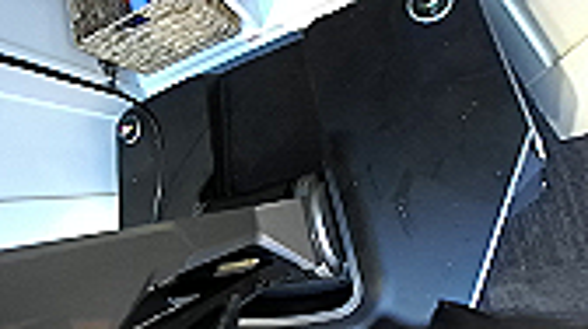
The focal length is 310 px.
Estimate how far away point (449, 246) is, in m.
0.346
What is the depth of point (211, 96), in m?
0.540
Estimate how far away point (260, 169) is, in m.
0.490
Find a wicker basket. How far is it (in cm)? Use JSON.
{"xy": [141, 40], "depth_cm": 66.3}
